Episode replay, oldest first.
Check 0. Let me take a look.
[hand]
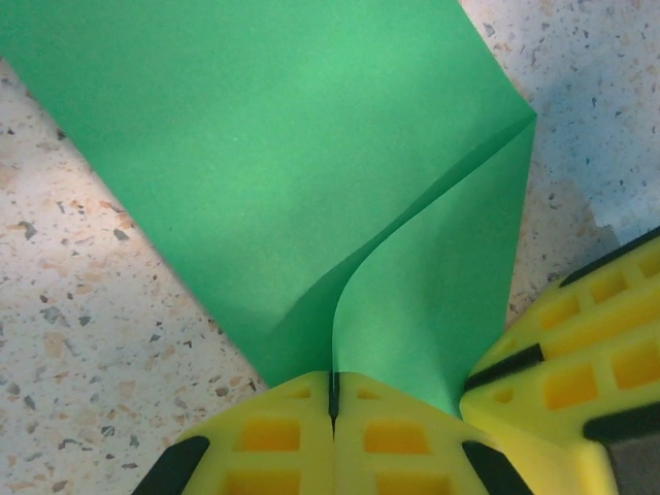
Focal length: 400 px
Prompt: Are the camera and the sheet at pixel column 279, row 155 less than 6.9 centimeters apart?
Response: No

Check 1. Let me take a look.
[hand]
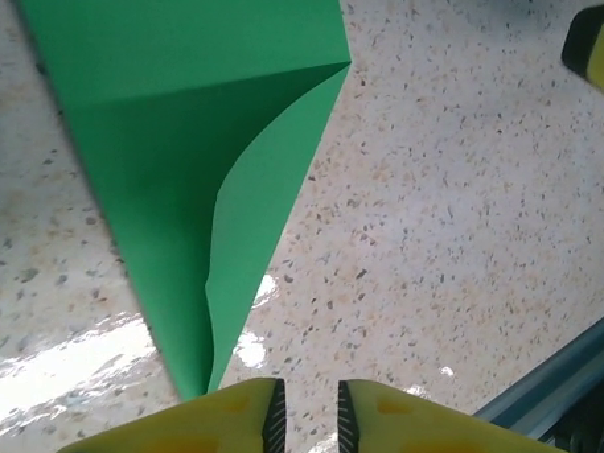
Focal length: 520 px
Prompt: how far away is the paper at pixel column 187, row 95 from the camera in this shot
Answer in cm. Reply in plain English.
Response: Judging by eye, the paper at pixel column 187, row 95 is 15.0 centimeters from the camera.

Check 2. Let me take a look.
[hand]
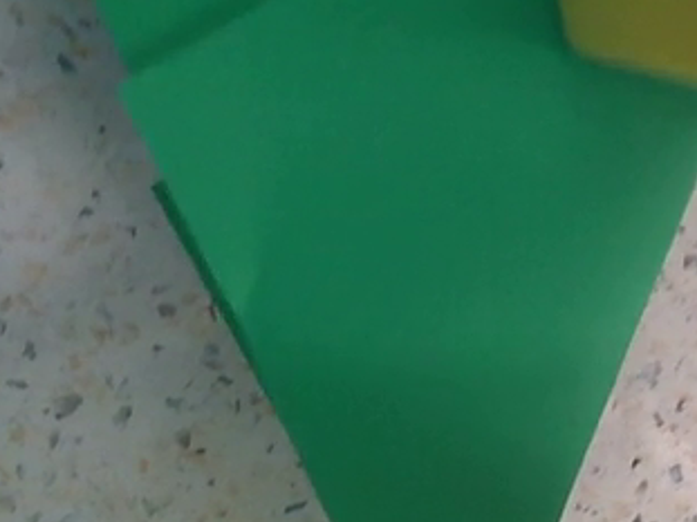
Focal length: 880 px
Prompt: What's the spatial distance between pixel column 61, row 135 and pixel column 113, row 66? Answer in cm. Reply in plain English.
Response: A string stretched from pixel column 61, row 135 to pixel column 113, row 66 would measure 1.4 centimeters.

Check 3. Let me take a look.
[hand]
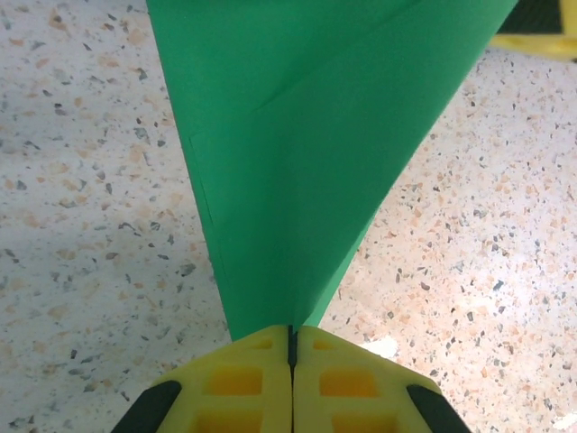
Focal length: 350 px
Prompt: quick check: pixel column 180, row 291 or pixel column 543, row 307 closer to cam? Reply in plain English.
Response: Comparing pixel column 180, row 291 and pixel column 543, row 307, the smaller distance from the camera belongs to pixel column 180, row 291.

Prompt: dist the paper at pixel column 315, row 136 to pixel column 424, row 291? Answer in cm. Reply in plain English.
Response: The direct distance between the paper at pixel column 315, row 136 and pixel column 424, row 291 works out to 6.8 centimeters.

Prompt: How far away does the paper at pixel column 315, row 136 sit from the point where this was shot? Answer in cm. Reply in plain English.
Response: In camera coordinates, the paper at pixel column 315, row 136 has a depth of 10.4 centimeters.

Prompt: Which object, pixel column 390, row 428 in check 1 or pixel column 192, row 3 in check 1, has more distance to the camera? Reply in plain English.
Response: Comparing pixel column 192, row 3 in check 1 and pixel column 390, row 428 in check 1, the more distant object is pixel column 192, row 3 in check 1.

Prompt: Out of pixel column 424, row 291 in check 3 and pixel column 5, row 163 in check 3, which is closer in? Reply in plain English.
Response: Of pixel column 424, row 291 in check 3 and pixel column 5, row 163 in check 3, the one in front from the camera's view is pixel column 5, row 163 in check 3.

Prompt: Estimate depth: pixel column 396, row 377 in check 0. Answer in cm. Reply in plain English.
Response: Looking through the camera, pixel column 396, row 377 in check 0 is about 9.7 centimeters away.

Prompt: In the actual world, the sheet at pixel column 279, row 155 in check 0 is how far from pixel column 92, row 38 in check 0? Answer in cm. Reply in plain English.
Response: The actual distance between the sheet at pixel column 279, row 155 in check 0 and pixel column 92, row 38 in check 0 is close to 4.4 centimeters.

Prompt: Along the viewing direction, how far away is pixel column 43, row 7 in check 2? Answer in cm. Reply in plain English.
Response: Pixel column 43, row 7 in check 2 appears at a camera distance of 14.7 centimeters.

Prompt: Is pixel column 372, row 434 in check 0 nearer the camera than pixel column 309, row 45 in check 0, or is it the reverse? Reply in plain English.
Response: For pixel column 372, row 434 in check 0 versus pixel column 309, row 45 in check 0, closer to the camera is pixel column 372, row 434 in check 0.

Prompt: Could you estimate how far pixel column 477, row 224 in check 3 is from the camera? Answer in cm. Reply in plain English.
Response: Pixel column 477, row 224 in check 3 appears at a camera distance of 13.5 centimeters.

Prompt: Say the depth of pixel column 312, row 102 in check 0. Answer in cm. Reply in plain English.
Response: Along the camera's viewing axis, pixel column 312, row 102 in check 0 is 9.2 centimeters out.

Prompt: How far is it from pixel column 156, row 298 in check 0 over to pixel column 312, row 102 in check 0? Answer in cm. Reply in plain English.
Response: distance from pixel column 156, row 298 in check 0 to pixel column 312, row 102 in check 0 is roughly 5.6 centimeters

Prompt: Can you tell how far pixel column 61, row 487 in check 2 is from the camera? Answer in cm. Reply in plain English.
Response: The camera depth at pixel column 61, row 487 in check 2 is 13.8 centimeters.

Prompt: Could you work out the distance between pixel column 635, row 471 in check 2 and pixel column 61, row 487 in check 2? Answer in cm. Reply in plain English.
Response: The 3D distance between pixel column 635, row 471 in check 2 and pixel column 61, row 487 in check 2 comes to 9.5 centimeters.

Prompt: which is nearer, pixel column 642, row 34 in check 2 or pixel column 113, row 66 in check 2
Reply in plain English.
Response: Depth-wise, of pixel column 642, row 34 in check 2 and pixel column 113, row 66 in check 2, the nearer is pixel column 642, row 34 in check 2.

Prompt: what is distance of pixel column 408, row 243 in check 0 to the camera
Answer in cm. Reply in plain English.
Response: The camera sees pixel column 408, row 243 in check 0 at a depth of 9.8 centimeters.

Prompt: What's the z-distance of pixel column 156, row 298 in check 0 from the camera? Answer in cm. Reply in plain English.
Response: The distance from the camera to pixel column 156, row 298 in check 0 is 8.6 centimeters.

